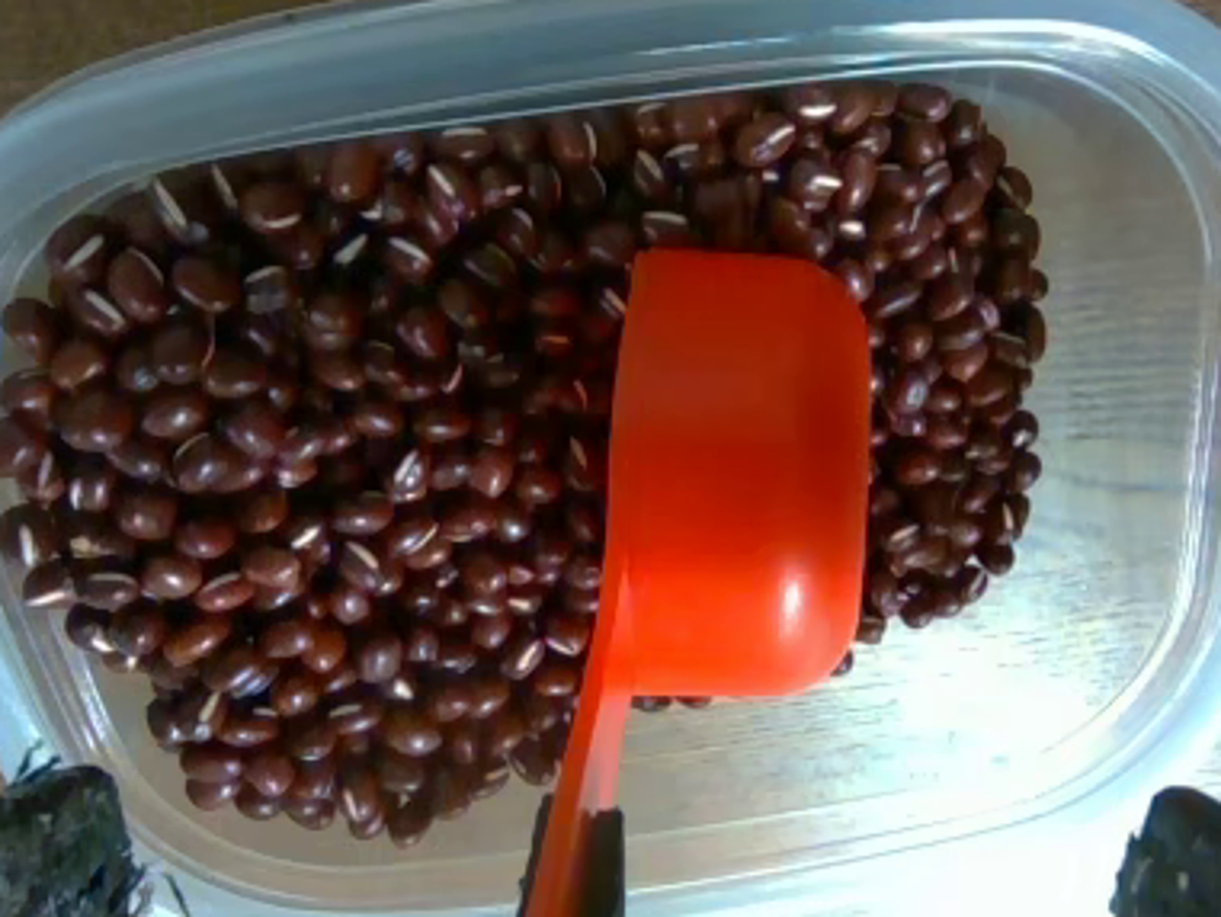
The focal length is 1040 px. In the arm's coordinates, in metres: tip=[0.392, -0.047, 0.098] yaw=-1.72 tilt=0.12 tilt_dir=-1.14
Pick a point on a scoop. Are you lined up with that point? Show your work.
Scoop: pixel (738, 440)
Spot straight below the gripper: (607, 585)
Gap right in the picture ≈ 0.013 m
Gap up in the picture ≈ 0.025 m
Picture right, in the arm's axes = (cos(yaw), sin(yaw)) = (cos(-1.72), sin(-1.72)) = (-0.149, -0.989)
Picture up, in the arm's axes = (-sin(yaw), cos(yaw)) = (0.989, -0.149)
Move = gap right × picture right + gap up × picture up = 0.013 × (-0.149, -0.989) + 0.025 × (0.989, -0.149) = (0.023, -0.017) m
Goal = tip + move = (0.392, -0.047) + (0.023, -0.017) = (0.415, -0.064) m
Length of the move = √(0.023² + (-0.017)²) = 0.029 m
Lined up (within 0.02 m)? 0.029 ≥ 0.02, so no
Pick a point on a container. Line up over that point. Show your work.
Container: pixel (988, 751)
Spot straight below the gripper: (607, 585)
Gap right in the picture ≈ 0.088 m
Gap up in the picture ≈ -0.078 m
Picture right, in the arm's axes = (cos(yaw), sin(yaw)) = (cos(-1.72), sin(-1.72)) = (-0.149, -0.989)
Picture up, in the arm's axes = (-sin(yaw), cos(yaw)) = (0.989, -0.149)
Move = gap right × picture right + gap up × picture up = 0.088 × (-0.149, -0.989) + (-0.078) × (0.989, -0.149) = (-0.090, -0.075) m
Goal = tip + move = (0.392, -0.047) + (-0.090, -0.075) = (0.302, -0.122) m
Length of the move = √((-0.090)² + (-0.075)²) = 0.117 m
Lined up to begin with (within 0.02 m)? 0.117 ≥ 0.02, so no
